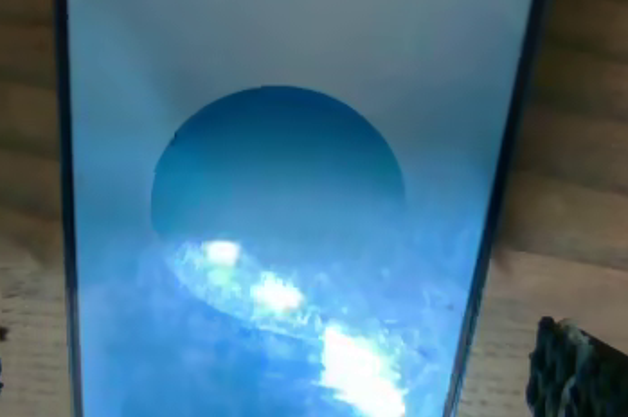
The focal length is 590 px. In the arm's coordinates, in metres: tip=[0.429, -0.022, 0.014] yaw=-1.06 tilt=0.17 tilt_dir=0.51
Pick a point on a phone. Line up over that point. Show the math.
Phone: pixel (294, 36)
Spot straight below the gripper: (260, 317)
Error right in the picture: about 0.006 m
Error up in the picture: about 0.051 m
Picture right, in the arm's axes = (cos(yaw), sin(yaw)) = (cos(-1.06), sin(-1.06)) = (0.489, -0.872)
Picture up, in the arm's axes = (-sin(yaw), cos(yaw)) = (0.872, 0.489)
Move = error right * picture right + error up * picture up = 0.006 * (0.489, -0.872) + 0.051 * (0.872, 0.489) = (0.047, 0.020) m
Target = tip + move = (0.429, -0.022) + (0.047, 0.020) = (0.476, -0.002) m
Distance to move = sqrt(0.047^2 + 0.020^2) = 0.051 m
Lined up to begin with (within 0.02 m)? 0.051 >= 0.02, so no
